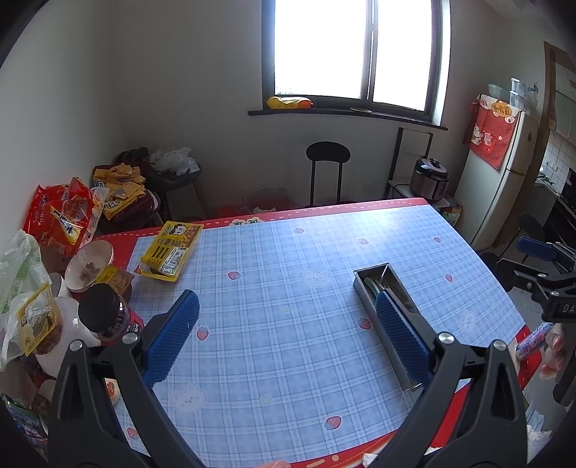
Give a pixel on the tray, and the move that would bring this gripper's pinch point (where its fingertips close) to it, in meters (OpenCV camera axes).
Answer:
(360, 284), offset (0.151, 0.076, 0.307)

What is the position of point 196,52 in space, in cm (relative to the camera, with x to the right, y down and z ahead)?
(-48.0, -94.1, 80.4)

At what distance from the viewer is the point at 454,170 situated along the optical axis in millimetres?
1642

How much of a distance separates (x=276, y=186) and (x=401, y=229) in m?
0.94

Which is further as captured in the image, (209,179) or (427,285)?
(209,179)

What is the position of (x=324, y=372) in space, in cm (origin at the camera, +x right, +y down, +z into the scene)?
(6.3, 24.7, 32.8)

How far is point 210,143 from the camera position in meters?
1.15

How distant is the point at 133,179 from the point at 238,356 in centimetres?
86.7

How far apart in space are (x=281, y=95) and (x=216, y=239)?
41.01 inches

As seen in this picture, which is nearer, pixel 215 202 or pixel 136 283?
pixel 136 283

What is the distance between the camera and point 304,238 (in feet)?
1.96

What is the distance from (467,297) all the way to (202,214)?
138.2cm

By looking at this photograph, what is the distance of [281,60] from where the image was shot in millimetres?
1026

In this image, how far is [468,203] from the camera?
4.874 feet

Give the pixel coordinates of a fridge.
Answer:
(504, 172)

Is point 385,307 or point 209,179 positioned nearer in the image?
point 385,307

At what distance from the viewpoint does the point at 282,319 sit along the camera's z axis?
1.359ft

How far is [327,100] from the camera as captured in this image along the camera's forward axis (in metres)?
1.23

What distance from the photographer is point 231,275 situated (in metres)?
0.50
